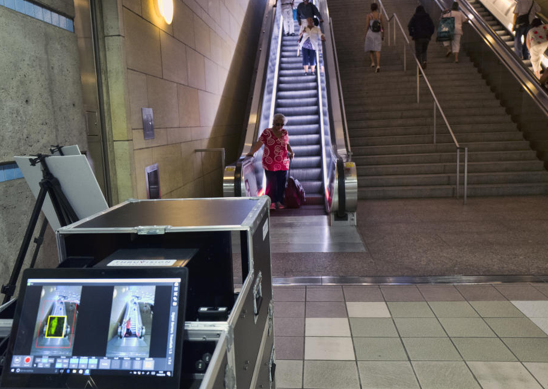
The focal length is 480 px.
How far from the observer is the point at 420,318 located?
3315 mm

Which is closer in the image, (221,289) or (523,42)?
(221,289)

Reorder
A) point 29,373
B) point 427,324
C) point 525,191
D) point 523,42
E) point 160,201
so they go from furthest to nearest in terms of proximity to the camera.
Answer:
point 523,42
point 525,191
point 427,324
point 160,201
point 29,373

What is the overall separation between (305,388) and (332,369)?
24cm

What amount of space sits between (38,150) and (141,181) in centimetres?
143

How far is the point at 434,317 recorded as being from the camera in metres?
3.32

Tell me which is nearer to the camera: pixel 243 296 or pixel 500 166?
pixel 243 296

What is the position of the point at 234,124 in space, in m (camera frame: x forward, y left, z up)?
(9.36, 0.77, 1.38)

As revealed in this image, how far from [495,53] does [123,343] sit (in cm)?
960

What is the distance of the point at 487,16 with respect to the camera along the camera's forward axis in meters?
11.5

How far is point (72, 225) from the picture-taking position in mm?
1666

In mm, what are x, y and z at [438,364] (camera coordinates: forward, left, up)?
(2720, -936, -967)

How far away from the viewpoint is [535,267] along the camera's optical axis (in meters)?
4.20

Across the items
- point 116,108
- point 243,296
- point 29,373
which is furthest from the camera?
point 116,108

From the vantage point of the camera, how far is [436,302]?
357 cm

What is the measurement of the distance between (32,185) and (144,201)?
705 mm

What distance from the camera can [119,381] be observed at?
1.19 m

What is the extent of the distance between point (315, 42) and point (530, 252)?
261 inches

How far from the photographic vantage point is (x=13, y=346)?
1236mm

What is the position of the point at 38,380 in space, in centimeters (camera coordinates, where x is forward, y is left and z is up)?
(121, 60, -47)

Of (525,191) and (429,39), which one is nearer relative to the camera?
(525,191)

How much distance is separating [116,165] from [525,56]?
8.29m

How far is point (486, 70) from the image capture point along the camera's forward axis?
9859mm
